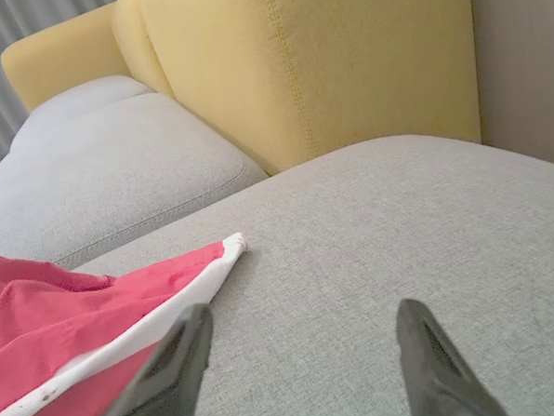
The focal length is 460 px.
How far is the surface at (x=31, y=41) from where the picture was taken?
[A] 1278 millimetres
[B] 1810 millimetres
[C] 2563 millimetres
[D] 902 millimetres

[C] 2563 millimetres

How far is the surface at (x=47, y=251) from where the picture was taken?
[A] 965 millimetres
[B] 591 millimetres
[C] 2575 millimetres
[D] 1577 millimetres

[B] 591 millimetres

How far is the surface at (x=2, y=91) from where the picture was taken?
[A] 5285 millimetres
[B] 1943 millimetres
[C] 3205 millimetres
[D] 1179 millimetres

[C] 3205 millimetres

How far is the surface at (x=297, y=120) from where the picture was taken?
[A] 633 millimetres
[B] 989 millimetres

[A] 633 millimetres

